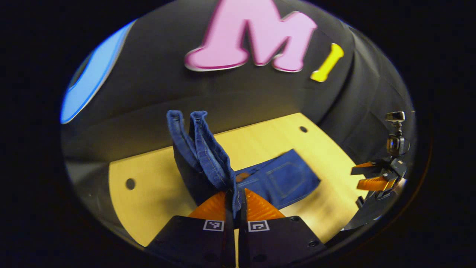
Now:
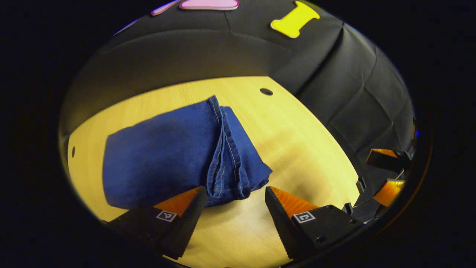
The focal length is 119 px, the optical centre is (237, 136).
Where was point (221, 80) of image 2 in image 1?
[275, 120]
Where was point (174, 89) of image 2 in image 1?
[246, 127]
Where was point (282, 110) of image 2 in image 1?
[314, 140]
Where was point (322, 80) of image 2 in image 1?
[337, 110]
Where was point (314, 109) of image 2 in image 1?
[332, 133]
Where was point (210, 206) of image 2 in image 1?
[292, 198]
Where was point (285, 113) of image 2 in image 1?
[316, 142]
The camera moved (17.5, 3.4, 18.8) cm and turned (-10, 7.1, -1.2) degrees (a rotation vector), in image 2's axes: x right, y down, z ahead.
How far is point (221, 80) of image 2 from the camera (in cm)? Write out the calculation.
Same point in image 1: (275, 120)
Lens distortion: too large to triangulate
Depth by eye ≈ 37.1 cm
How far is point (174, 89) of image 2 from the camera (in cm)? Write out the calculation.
Same point in image 1: (246, 127)
Lens distortion: too large to triangulate
Depth by eye ≈ 30.4 cm
